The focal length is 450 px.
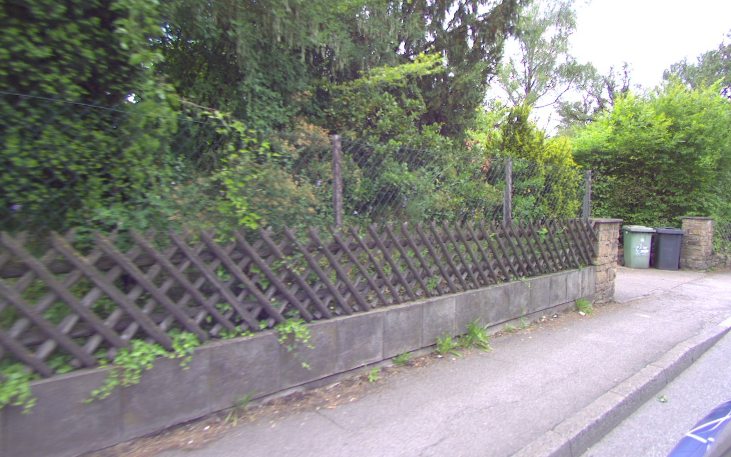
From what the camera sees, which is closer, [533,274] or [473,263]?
[473,263]

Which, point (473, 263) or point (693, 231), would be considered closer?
point (473, 263)

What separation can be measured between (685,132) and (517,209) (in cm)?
818

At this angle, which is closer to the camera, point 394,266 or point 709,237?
point 394,266

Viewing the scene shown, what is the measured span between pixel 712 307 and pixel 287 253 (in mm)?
7347

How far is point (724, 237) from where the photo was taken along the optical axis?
496 inches

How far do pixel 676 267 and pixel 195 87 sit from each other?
40.4 ft

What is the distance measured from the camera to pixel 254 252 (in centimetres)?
293

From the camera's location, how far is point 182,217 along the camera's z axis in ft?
9.90

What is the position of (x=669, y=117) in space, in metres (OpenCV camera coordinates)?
(8.07, -2.86, 12.43)

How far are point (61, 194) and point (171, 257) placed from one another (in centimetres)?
96

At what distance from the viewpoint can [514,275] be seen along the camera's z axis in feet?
17.4

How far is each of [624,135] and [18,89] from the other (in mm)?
13520

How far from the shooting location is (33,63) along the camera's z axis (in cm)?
224

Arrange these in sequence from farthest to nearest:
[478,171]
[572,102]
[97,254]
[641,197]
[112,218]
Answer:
[572,102], [641,197], [478,171], [112,218], [97,254]

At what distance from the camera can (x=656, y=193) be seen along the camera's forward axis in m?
12.7

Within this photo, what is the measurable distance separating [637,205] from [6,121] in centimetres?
1381

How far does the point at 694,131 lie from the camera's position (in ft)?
38.4

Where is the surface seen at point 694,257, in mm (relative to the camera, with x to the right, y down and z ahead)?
(8155, 690, 11743)

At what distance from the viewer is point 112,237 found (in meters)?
2.33

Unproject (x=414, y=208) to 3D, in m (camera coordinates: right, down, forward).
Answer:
(0.55, -0.22, 5.20)

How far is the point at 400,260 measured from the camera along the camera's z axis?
4705 millimetres

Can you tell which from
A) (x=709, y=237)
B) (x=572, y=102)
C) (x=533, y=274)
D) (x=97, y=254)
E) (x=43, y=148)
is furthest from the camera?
(x=572, y=102)
